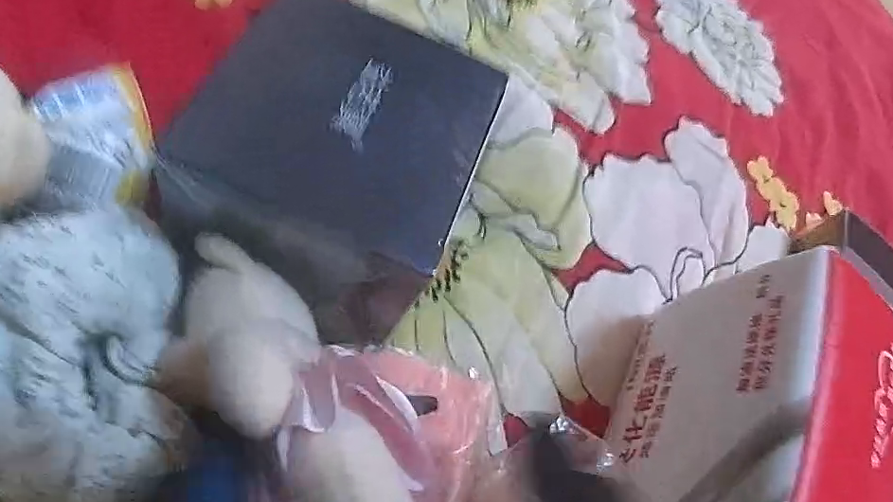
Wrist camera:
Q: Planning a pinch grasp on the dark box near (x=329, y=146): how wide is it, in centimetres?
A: 7.1
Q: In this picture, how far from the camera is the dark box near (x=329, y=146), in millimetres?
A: 137
